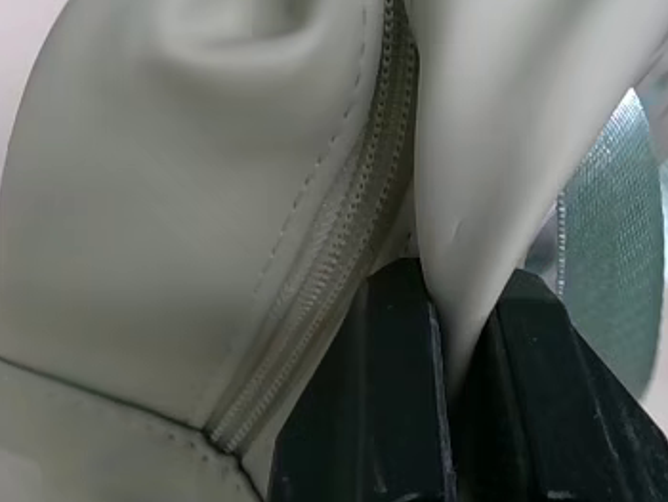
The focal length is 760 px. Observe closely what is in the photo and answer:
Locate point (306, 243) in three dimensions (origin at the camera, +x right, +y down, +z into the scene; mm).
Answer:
(-3, -1, 97)

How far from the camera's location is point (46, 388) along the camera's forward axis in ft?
0.382

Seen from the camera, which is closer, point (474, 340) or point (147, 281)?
point (474, 340)

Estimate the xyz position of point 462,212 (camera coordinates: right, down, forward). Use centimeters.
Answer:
(1.4, -0.4, 7.8)

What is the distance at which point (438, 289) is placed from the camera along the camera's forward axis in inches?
3.04

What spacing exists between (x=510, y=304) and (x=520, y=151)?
0.057ft

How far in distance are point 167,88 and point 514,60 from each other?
4.5 centimetres

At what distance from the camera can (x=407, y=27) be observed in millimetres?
93

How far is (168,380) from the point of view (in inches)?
4.15

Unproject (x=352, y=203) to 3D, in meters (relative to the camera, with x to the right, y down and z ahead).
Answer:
(0.002, -0.006, 0.095)

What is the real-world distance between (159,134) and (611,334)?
8.5 centimetres

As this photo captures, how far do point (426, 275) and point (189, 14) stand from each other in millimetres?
50

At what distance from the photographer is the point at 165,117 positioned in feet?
0.329

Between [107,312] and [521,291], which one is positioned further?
[107,312]

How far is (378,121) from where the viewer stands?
9.4 centimetres

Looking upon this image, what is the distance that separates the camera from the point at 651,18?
0.292 feet

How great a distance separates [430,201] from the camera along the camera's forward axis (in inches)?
3.18

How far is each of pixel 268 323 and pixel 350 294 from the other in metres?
0.012

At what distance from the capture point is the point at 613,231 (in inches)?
4.60

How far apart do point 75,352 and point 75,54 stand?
4.2 cm
